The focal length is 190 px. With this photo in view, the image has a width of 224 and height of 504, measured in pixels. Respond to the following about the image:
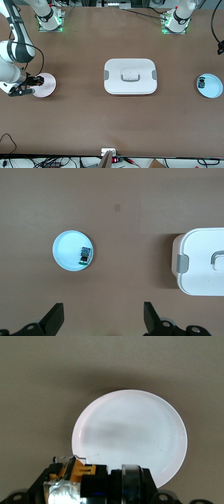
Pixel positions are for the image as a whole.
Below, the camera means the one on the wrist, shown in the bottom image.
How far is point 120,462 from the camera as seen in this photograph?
34.1cm

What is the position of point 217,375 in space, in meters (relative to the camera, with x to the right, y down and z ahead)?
(0.162, -0.068, 0.294)

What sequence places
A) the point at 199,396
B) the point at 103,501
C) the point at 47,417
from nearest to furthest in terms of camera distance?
the point at 103,501, the point at 199,396, the point at 47,417

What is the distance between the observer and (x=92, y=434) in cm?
32.7

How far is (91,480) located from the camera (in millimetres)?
132

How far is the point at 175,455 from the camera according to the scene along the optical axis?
1.059 ft

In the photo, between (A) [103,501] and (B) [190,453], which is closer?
(A) [103,501]

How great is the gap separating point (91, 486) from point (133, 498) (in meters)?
0.029

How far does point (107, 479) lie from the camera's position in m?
0.138

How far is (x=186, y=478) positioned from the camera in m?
0.351

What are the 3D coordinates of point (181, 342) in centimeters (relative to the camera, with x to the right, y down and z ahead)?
(10.3, -11.5, 28.1)

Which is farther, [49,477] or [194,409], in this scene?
[194,409]

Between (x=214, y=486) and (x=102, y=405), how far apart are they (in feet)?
0.812

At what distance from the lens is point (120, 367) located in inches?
11.66

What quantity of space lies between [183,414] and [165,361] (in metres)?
0.090

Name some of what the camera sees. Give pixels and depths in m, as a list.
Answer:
- orange switch (92,492): 0.129 m

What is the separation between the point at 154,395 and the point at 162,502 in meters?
0.200

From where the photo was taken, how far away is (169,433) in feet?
1.050
